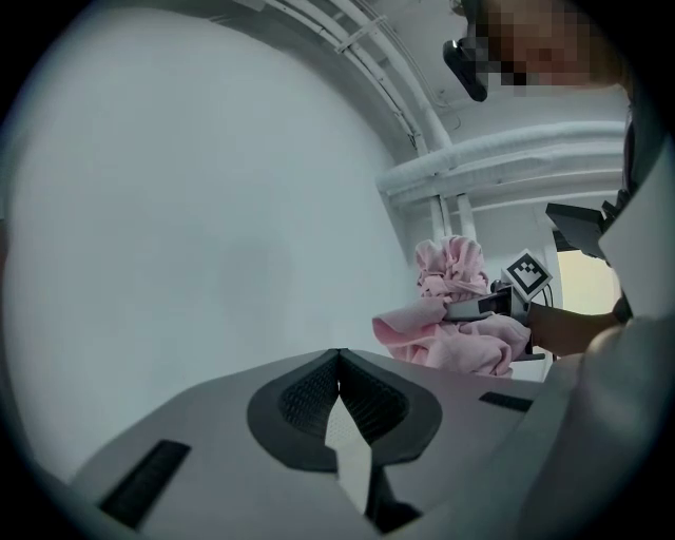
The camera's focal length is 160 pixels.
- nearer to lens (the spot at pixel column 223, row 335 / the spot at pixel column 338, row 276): the spot at pixel column 223, row 335
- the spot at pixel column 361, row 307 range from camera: 74.0 cm
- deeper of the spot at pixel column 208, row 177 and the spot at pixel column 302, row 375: the spot at pixel column 208, row 177
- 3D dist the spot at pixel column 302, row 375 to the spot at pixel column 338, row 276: 58.0 cm
